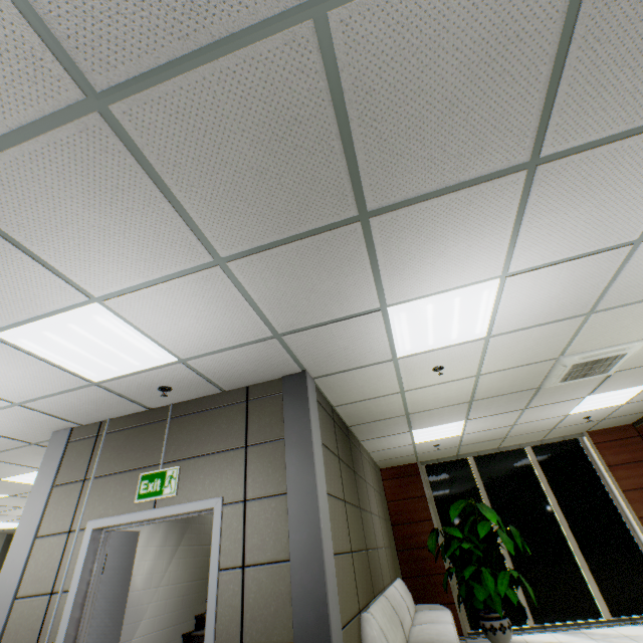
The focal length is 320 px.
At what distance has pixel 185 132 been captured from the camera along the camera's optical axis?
1521mm

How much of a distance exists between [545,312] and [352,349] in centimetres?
193

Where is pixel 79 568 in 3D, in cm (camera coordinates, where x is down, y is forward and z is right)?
(238, 310, -233)

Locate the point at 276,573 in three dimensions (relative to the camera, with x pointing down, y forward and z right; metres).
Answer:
(2.08, 2.65, -0.37)

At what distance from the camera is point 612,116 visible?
169cm

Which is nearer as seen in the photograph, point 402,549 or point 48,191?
point 48,191

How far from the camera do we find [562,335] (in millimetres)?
3594

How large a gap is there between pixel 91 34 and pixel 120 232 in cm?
95

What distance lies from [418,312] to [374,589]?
3.78 metres

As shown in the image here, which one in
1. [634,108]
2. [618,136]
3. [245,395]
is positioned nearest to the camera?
[634,108]

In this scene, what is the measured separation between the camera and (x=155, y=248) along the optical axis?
6.68 feet

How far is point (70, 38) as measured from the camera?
4.00 feet

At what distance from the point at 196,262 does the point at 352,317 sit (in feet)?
4.52

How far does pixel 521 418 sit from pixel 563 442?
9.60 ft

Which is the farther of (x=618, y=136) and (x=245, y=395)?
(x=245, y=395)

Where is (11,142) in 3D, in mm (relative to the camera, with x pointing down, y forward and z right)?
(-828, 1484, -1431)

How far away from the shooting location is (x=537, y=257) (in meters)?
2.51

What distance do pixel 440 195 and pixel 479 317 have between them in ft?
5.20

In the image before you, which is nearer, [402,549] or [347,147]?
[347,147]

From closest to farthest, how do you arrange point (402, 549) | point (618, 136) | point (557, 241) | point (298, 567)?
point (618, 136)
point (557, 241)
point (298, 567)
point (402, 549)

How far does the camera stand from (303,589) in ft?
8.27

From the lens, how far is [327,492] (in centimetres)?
323

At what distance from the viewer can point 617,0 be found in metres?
1.31
